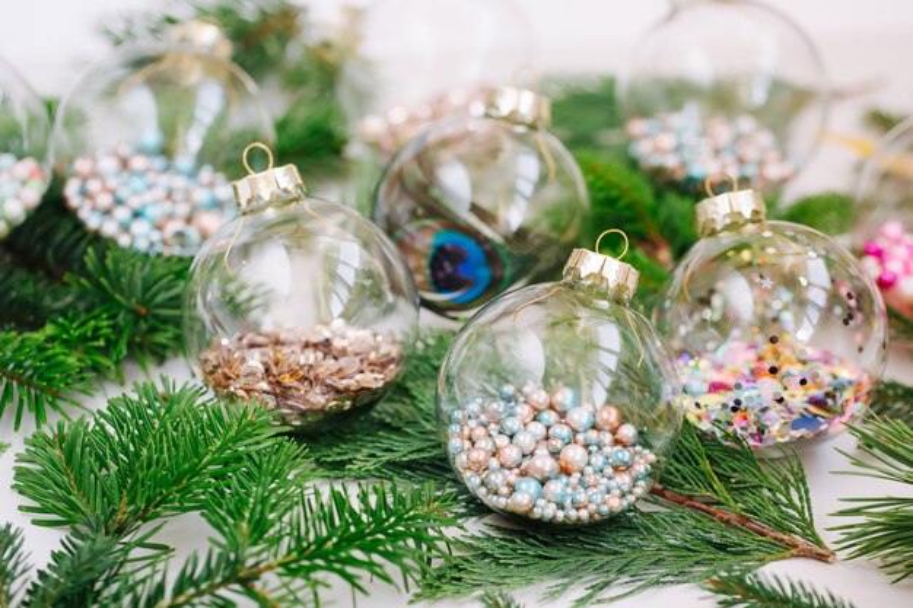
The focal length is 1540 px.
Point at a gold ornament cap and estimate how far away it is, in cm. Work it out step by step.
Pixel: (603, 270)
Edge pixels: (569, 257), (636, 283)
Apparent span = √((636 − 569)² + (283 − 257)²) = 72 px
True span ≈ 2.4 cm
Depth = focal length × true span ÷ apparent span = 1540 × 2.4 ÷ 72 = 51.3 cm
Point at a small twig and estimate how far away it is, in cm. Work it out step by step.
Pixel: (748, 525)
Edge pixels: (652, 489), (836, 560)
Apparent span = √((836 − 652)² + (560 − 489)²) = 197 px
True span ≈ 6.4 cm
Depth = focal length × true span ÷ apparent span = 1540 × 6.4 ÷ 197 = 50.0 cm
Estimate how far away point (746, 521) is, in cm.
51.3
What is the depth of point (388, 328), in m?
0.554
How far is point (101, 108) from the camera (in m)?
0.666
